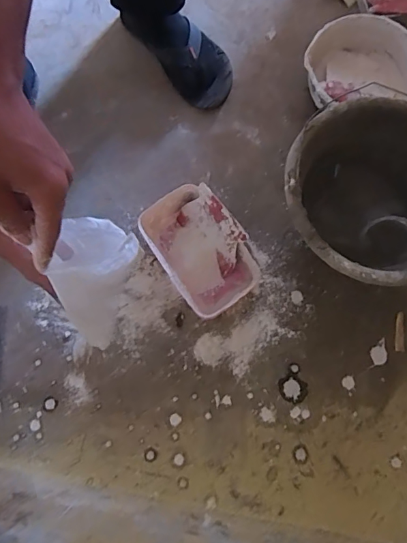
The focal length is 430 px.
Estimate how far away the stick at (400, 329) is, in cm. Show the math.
Endpoints: (399, 312), (399, 352)
True span ≈ 6.2 cm
Span in pixels = 352 - 312 = 40 px
Distance from the camera = focal length × true span / span in pixels = 430 × 6.2 / 40 = 66.7 cm
